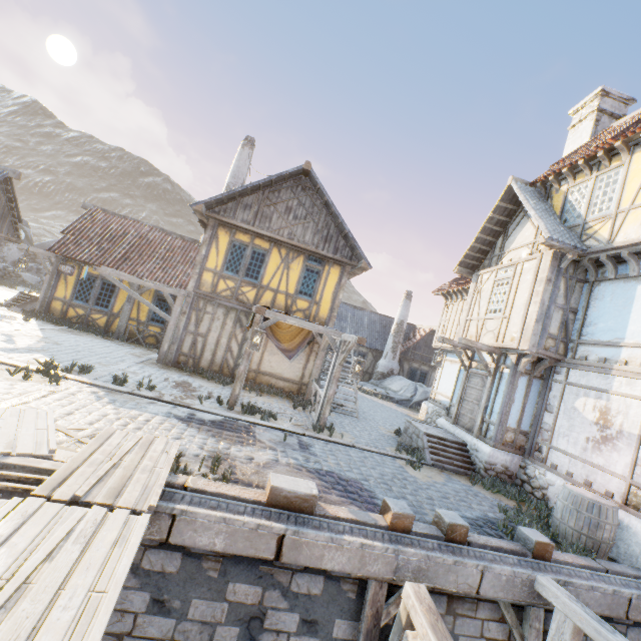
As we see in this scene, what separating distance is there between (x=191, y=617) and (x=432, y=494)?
205 inches

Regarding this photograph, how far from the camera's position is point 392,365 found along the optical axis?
24.1 metres

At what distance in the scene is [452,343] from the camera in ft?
38.5

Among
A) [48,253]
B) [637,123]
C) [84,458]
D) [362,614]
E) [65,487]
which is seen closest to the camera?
[65,487]

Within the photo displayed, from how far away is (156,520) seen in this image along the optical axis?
4.04m

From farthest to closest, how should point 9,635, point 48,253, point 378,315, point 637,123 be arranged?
point 378,315, point 48,253, point 637,123, point 9,635

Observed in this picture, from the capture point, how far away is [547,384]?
945cm

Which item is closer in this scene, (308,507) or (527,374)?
(308,507)

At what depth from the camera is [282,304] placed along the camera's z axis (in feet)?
42.5

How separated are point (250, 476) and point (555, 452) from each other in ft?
26.9

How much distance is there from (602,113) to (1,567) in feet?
62.4

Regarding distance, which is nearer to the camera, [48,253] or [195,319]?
[195,319]

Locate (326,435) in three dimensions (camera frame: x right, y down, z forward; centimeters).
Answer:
(16, 334, 934)

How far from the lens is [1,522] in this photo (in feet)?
9.43

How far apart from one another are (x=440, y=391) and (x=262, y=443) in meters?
12.0

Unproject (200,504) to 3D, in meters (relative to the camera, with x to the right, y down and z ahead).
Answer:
(-1.64, 2.52, 4.39)

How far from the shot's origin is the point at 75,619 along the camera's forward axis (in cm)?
230

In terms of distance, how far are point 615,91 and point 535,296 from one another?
9.65 meters

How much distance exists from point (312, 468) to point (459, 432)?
6520 millimetres

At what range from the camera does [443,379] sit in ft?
54.7

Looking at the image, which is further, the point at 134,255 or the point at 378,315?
the point at 378,315

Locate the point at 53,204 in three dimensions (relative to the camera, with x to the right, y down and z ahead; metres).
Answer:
(-66.42, -28.78, 79.75)

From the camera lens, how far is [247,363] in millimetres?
9125
